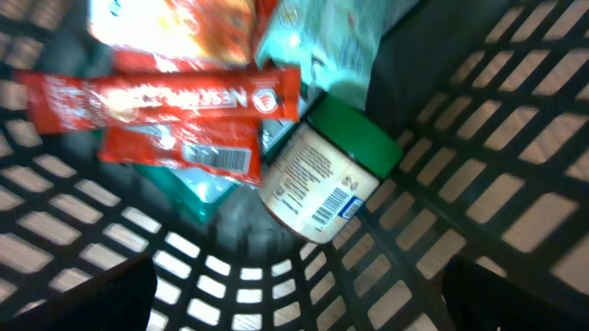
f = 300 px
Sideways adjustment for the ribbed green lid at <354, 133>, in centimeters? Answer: Maybe 3.7 centimeters right.
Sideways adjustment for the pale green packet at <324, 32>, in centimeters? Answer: Maybe 1.8 centimeters right.
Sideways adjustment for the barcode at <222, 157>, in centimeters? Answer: Maybe 5.1 centimeters left.
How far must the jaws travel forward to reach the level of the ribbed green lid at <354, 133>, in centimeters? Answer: Close to 10.7 centimeters.
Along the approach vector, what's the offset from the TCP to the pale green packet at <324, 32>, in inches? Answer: 5.4 inches along the approach axis.
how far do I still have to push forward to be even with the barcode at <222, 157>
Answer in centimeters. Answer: The barcode at <222, 157> is 11.8 centimeters ahead.
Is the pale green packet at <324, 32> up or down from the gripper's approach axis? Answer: The gripper should go up.
